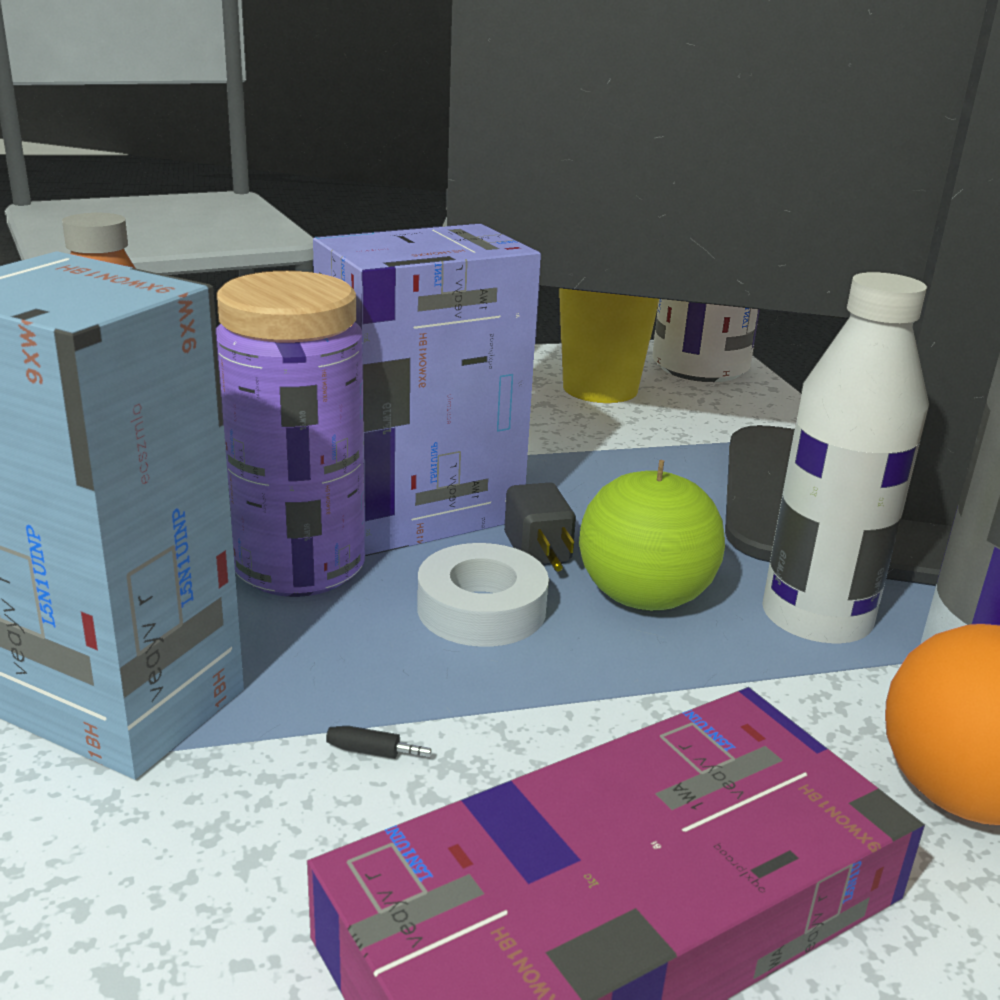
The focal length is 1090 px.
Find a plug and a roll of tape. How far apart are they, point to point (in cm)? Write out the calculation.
Plug: at (371, 742), depth ≈ 42.5 cm
Roll of tape: at (477, 610), depth ≈ 48.9 cm
Offset across the image ≈ 6.0 cm
Depth offset = 48.9 - 42.5 = 6.4 cm
Distance = sqrt(offset across the image^2 + depth offset^2) = sqrt(6.0^2 + 6.4^2) = 8.8 cm
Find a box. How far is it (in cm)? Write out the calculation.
Pixel: (440, 374)
Opposite edges: (421, 229), (475, 530)
Span in pixels = sqrt((475 - 421)^2 + (530 - 229)^2) = 306 px
True span ≈ 16.1 cm
Depth = focal length * true span / span in pixels = 1090 * 16.1 / 306 = 57.3 cm
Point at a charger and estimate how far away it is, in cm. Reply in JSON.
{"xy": [540, 523], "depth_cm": 54.9}
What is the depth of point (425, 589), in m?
0.50
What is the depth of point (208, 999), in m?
0.33
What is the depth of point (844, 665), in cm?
49.8
